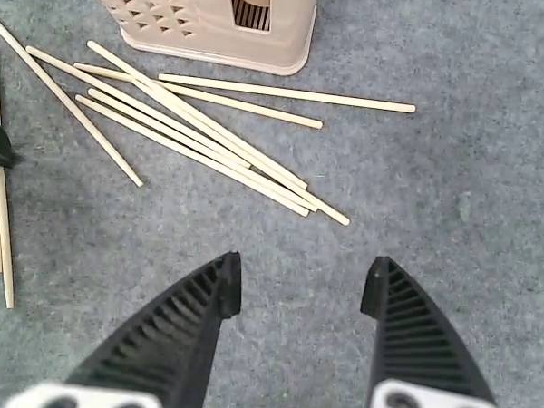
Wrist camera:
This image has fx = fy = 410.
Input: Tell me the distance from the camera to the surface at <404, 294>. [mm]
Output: Its depth is about 111 mm.
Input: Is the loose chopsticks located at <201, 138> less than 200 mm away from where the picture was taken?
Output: no
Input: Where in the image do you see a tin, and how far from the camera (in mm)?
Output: I can't spot any tin.
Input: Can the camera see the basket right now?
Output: yes
